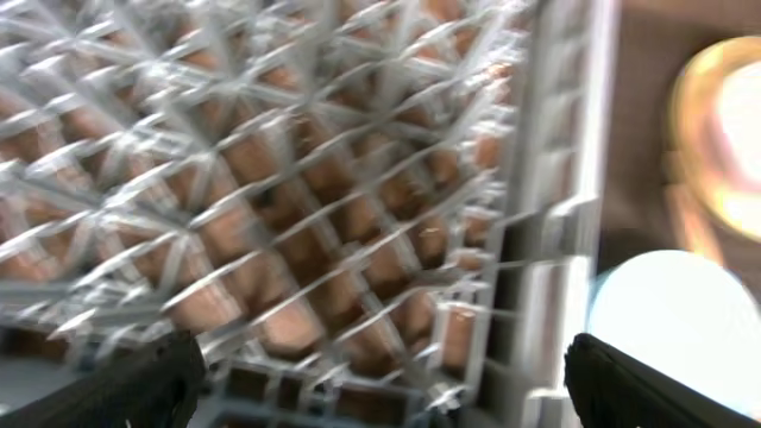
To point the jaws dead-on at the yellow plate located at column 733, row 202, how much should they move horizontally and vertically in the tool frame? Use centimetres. right 27.8, down 5.3
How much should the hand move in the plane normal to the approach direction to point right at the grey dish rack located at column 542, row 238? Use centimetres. right 9.1, down 3.7
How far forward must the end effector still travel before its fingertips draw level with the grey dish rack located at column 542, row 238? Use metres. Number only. 0.121
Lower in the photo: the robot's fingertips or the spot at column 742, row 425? the spot at column 742, row 425
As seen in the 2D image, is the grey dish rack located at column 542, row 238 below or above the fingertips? above
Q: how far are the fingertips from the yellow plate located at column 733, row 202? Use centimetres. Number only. 35.1
